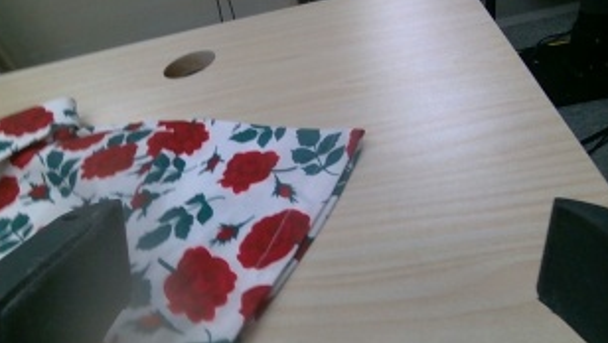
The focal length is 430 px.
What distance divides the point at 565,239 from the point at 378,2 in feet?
1.153

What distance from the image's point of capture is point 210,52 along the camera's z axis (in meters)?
0.400

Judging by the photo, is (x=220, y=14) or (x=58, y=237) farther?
(x=220, y=14)

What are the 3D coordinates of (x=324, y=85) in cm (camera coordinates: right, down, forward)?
(1.4, -6.0, 30.4)

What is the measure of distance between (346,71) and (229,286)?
187mm

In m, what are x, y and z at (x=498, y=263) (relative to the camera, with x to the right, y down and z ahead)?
(0.077, 0.036, 0.170)

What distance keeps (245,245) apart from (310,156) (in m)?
0.065

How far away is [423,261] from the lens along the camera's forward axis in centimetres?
17.8

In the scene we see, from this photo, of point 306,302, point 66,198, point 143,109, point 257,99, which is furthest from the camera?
point 143,109

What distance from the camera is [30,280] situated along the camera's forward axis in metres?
0.062

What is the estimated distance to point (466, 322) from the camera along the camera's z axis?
0.154m

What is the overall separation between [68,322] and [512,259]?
15.8 centimetres

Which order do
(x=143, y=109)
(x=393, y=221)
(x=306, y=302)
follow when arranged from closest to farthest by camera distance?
(x=306, y=302) → (x=393, y=221) → (x=143, y=109)

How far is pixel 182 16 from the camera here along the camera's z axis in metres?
1.468

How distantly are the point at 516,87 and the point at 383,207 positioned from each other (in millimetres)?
117

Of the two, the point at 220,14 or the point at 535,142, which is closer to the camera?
the point at 535,142

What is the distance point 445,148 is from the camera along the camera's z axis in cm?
22.7

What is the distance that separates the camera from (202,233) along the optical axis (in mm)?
209

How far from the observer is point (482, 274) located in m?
0.167

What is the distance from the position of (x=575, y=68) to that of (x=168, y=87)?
1.285 m

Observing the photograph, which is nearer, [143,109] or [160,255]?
[160,255]

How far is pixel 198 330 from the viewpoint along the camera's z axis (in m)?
0.167

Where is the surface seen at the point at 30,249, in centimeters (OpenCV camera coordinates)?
(-4.6, 1.3, 7.0)
